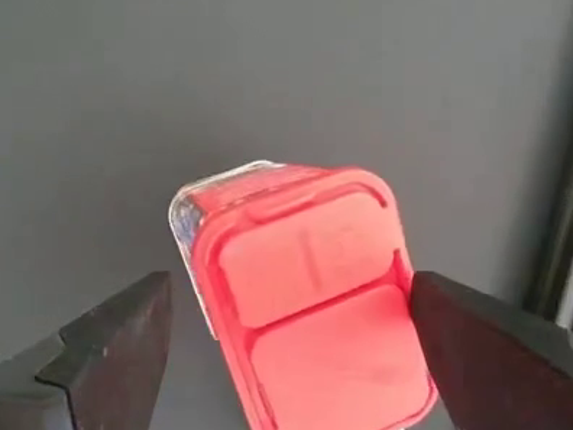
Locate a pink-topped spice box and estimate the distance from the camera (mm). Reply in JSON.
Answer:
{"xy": [308, 309], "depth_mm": 104}

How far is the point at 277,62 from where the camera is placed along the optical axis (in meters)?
0.18

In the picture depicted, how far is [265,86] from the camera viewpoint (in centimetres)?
17.6

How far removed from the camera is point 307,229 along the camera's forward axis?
0.10 metres

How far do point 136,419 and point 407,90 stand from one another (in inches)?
6.20

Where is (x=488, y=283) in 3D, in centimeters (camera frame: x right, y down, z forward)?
(8.9, 3.0, 21.8)

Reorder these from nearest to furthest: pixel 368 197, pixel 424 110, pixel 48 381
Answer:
pixel 48 381, pixel 368 197, pixel 424 110

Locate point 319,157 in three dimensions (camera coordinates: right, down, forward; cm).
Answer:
(1.2, -2.3, 18.6)

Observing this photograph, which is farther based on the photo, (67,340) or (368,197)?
(368,197)

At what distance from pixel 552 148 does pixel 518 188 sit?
0.93 inches

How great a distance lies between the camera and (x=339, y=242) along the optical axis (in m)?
0.10

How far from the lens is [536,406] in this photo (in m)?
0.07

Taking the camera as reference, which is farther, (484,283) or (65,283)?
(484,283)

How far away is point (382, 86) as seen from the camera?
189mm

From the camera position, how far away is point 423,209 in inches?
7.98

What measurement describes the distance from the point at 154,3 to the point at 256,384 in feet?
0.43

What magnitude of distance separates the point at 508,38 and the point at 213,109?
5.02 inches

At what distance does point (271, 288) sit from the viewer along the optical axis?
100 mm
